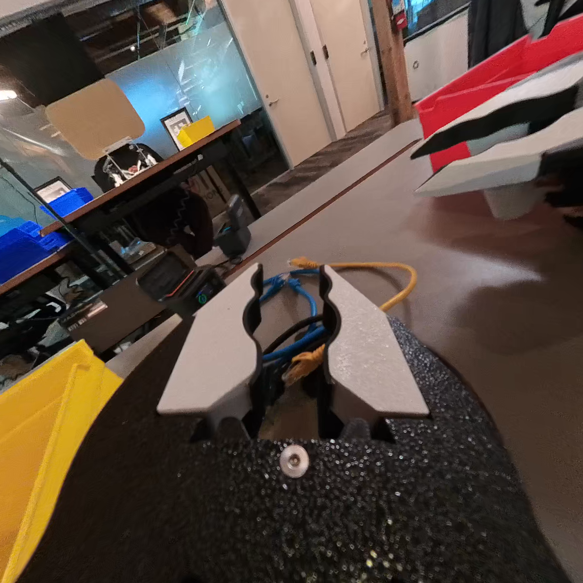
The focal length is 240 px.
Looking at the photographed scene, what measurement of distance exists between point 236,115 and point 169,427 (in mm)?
4239

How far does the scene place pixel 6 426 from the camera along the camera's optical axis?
186 mm

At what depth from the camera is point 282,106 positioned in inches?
142.96

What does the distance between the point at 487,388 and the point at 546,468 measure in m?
0.041

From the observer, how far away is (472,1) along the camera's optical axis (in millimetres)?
1419

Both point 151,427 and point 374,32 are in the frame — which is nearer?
point 151,427

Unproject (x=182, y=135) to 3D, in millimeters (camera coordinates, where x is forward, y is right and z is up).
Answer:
(1672, -742, 1064)

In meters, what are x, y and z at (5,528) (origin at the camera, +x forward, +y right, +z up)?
(0.202, -0.236, -0.196)

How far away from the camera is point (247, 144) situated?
11.880 feet

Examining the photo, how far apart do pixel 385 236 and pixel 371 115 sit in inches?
209.43

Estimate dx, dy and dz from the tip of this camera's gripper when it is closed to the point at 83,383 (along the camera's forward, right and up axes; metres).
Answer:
(0.013, -0.141, -0.077)

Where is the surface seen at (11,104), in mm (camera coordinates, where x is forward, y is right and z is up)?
(1084, -1239, 829)

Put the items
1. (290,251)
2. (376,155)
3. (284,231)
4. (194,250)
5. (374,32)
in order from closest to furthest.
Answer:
(290,251) → (284,231) → (376,155) → (194,250) → (374,32)

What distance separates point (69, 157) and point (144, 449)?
3.970m

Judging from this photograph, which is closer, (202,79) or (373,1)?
(373,1)

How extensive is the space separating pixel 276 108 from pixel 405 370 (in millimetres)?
4460

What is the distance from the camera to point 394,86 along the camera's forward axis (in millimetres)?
2901

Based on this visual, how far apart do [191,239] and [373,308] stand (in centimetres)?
209.0

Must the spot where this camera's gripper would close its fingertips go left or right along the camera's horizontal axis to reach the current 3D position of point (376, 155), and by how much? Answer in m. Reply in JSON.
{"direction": "right", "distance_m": 0.197}

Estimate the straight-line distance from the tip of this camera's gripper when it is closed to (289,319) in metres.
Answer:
0.128

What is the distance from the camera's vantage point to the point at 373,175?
0.486 meters

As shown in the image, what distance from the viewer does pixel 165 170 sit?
4.680 ft

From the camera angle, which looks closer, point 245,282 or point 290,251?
point 245,282

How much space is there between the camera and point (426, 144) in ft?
0.648

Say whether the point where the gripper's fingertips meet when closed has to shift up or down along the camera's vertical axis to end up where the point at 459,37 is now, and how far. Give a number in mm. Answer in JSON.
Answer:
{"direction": "up", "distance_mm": 3267}

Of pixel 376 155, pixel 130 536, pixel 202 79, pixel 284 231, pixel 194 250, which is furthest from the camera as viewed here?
pixel 202 79

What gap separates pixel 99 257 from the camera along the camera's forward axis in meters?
1.307
